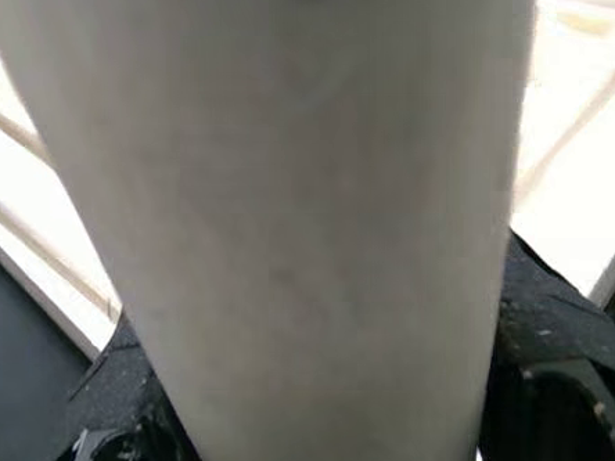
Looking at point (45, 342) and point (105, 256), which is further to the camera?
point (45, 342)

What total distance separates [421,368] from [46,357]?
0.181 m

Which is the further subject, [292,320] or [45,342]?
[45,342]

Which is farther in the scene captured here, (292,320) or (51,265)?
(51,265)

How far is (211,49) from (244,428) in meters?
0.037

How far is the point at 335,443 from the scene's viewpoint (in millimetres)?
57

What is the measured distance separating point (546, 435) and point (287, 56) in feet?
0.159

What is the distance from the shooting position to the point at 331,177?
0.156ft

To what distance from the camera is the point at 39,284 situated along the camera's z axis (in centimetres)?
21.7

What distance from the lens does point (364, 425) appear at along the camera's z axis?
0.056 metres

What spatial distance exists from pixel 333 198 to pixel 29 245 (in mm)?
229

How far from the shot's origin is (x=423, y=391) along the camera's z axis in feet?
0.185

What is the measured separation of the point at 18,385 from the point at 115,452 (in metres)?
0.159

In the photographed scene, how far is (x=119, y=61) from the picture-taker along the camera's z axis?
41mm

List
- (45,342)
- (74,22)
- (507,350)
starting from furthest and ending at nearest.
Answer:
(45,342), (507,350), (74,22)

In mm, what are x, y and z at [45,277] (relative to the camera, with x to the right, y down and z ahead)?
(-107, 19, 223)

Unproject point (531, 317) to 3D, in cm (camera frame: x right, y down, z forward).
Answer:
(2.5, 1.0, 6.6)

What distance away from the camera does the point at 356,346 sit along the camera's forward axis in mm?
52

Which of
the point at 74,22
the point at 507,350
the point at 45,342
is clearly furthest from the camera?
the point at 45,342

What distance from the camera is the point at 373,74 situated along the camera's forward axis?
43mm

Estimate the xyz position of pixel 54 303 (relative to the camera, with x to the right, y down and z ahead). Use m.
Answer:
(-0.097, 0.028, 0.210)

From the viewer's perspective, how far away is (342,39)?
0.041 meters
